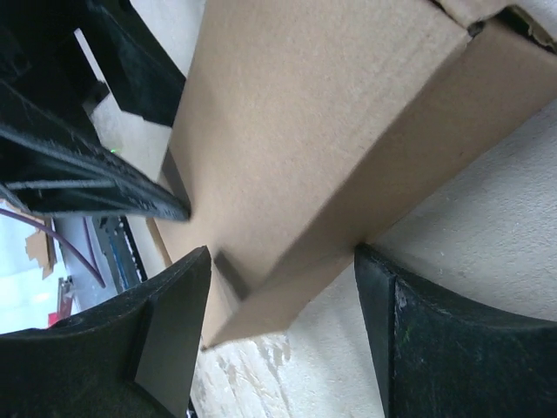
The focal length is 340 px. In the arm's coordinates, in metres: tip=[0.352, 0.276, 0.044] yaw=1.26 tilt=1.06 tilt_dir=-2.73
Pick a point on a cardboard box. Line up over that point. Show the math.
Cardboard box: pixel (327, 113)
Where the gripper would land: (281, 250)
Offset right in the picture ≈ 0.047 m
Offset up in the picture ≈ 0.052 m
Picture right, in the arm's axes = (cos(yaw), sin(yaw)) = (cos(1.26), sin(1.26)) = (0.306, 0.952)
Picture up, in the arm's axes = (-sin(yaw), cos(yaw)) = (-0.952, 0.306)
Move = offset right × picture right + offset up × picture up = 0.047 × (0.306, 0.952) + 0.052 × (-0.952, 0.306) = (-0.035, 0.061) m
Goal = tip + move = (0.352, 0.276) + (-0.035, 0.061) = (0.317, 0.337) m
Length of the move = √((-0.035)² + 0.061²) = 0.070 m
Lined up before moving (within 0.02 m)? 0.070 ≥ 0.02, so no
